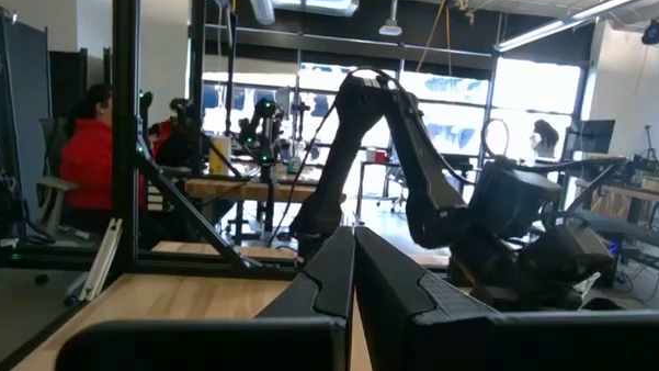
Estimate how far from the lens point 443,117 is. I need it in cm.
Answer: 468.4 centimetres
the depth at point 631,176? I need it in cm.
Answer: 327.6 centimetres
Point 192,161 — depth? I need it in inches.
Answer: 72.6 inches
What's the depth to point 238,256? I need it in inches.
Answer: 27.2 inches
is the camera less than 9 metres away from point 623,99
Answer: yes
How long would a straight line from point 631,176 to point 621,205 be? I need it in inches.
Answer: 11.2 inches
